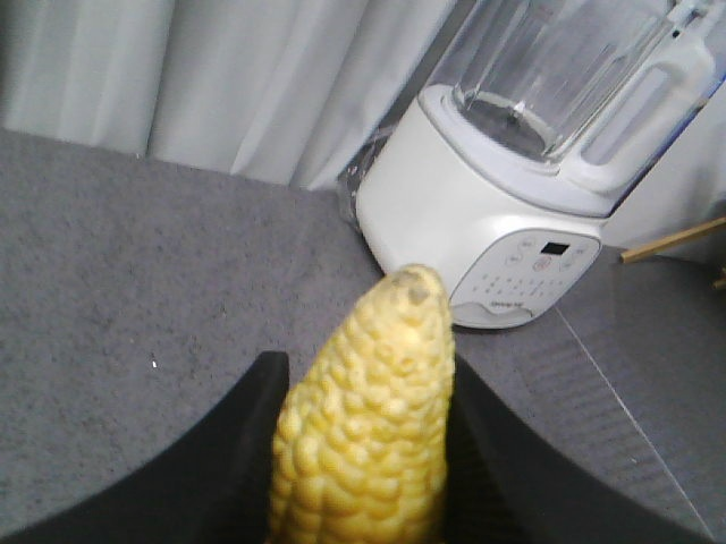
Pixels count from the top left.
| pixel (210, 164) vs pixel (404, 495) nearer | pixel (404, 495) |
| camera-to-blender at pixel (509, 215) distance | 18.6 inches |
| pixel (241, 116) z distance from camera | 22.7 inches |
